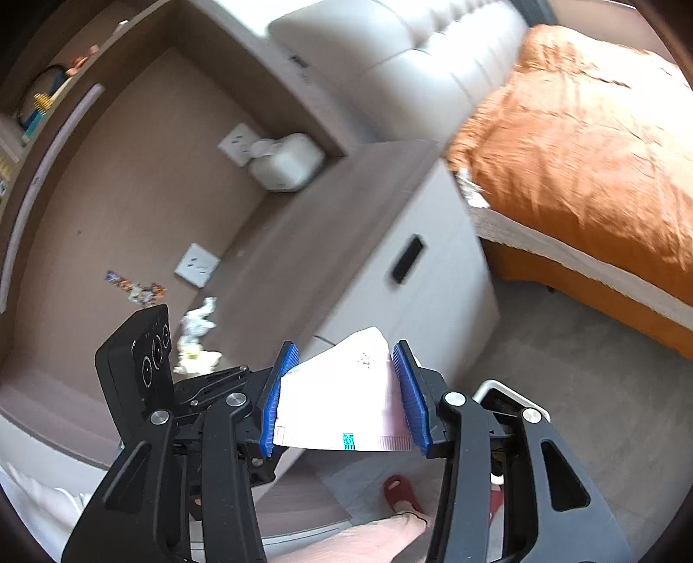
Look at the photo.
<question>Say the depth of the surface at (524, 147). Report lengths in centimeters.</question>
<answer>The camera sees the surface at (524, 147) at a depth of 52.4 cm.</answer>
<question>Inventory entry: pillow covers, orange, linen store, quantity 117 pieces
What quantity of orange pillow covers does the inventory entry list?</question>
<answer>117 pieces</answer>
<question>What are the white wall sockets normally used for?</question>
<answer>They are used for plugging in electrical devices to give them power.</answer>
<question>am i right that the bedside cabinet at (346, 242) is further from camera than the white-rimmed bin at (511, 392)
Return a boolean.</question>
<answer>false</answer>
<question>Checking: how far is the white-rimmed bin at (511, 392) from the surface at (309, 399)? Report lengths in centimeters.</question>
<answer>Measured point to point, the white-rimmed bin at (511, 392) and the surface at (309, 399) are 61.3 cm apart.</answer>
<question>Is the surface at (216, 457) further away from the camera than the surface at (199, 303)? Return a boolean.</question>
<answer>false</answer>
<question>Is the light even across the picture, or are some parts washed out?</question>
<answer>The light is uneven, with some bright parts washed out, such as the item in the gripper.</answer>
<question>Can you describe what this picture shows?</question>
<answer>A gripper with blue-lined jaws holds a pale packet in a bedroom, with a wooden desk or cabinet, a bed with orange bedding and a person's foot in a red slipper below.</answer>
